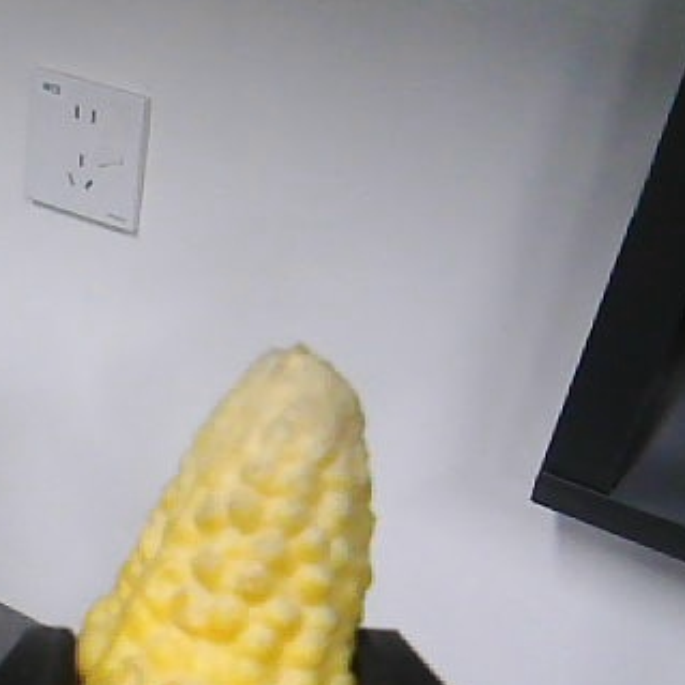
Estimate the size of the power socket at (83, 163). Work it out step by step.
Actual span ≈ 8.6 cm
Edge pixels: (78, 214), (92, 81)
Span in pixels = sqrt((92 - 78)^2 + (214 - 81)^2) = 134 px
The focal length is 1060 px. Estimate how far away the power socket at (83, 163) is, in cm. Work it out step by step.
Depth = focal length * actual span / span in pixels = 1060 * 8.6 / 134 = 68.0 cm
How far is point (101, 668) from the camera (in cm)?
10.4
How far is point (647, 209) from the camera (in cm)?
47.5
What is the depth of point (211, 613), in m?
0.101
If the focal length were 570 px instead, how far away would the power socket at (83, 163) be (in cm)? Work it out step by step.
Depth = focal length * actual span / span in pixels = 570 * 8.6 / 134 = 36.6 cm
